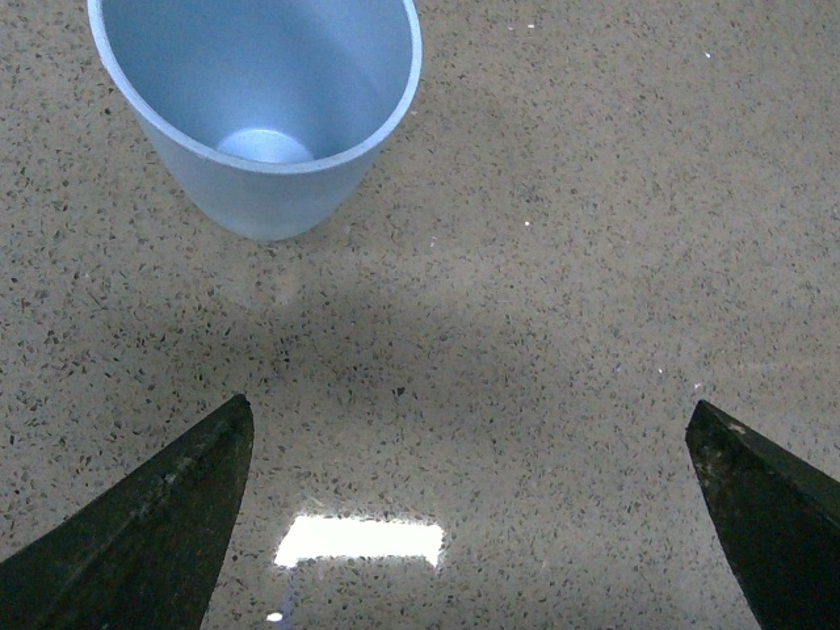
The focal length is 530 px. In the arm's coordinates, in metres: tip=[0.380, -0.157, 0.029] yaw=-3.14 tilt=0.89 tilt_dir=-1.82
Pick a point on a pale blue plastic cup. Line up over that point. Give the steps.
Pale blue plastic cup: pixel (263, 113)
Spot straight below the gripper: (342, 466)
Offset right in the picture ~ -0.050 m
Offset up in the picture ~ 0.139 m
Picture right, in the arm's axes = (cos(yaw), sin(yaw)) = (cos(-3.14), sin(-3.14)) = (-1.000, -0.002)
Picture up, in the arm's axes = (-sin(yaw), cos(yaw)) = (0.002, -1.000)
Move = offset right * picture right + offset up * picture up = -0.050 * (-1.000, -0.002) + 0.139 * (0.002, -1.000) = (0.050, -0.139) m
Target = tip + move = (0.380, -0.157) + (0.050, -0.139) = (0.430, -0.296) m
Distance to move = sqrt(0.050**2 + (-0.139)**2) = 0.148 m
Already lined up (within 0.02 m)? 0.148 >= 0.02, so no
